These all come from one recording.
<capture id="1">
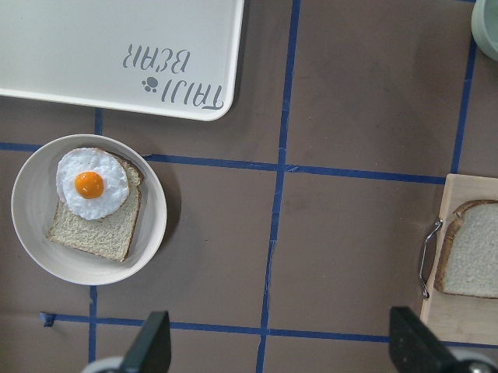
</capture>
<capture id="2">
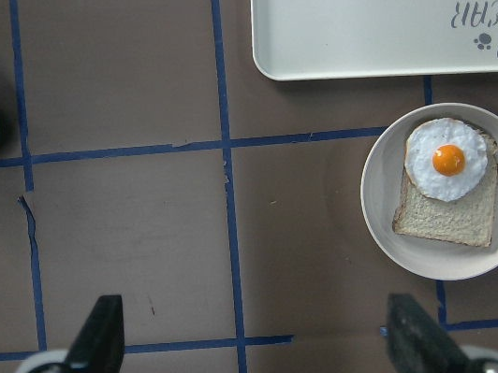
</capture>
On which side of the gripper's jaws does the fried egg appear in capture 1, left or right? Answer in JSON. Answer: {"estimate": "left"}
